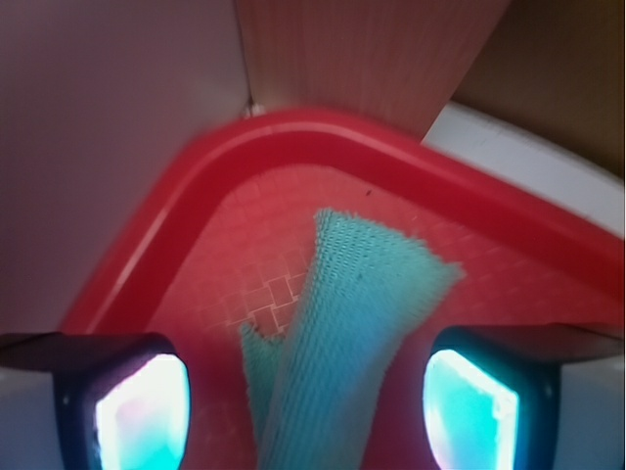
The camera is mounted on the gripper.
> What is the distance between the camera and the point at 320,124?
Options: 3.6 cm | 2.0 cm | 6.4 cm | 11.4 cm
11.4 cm
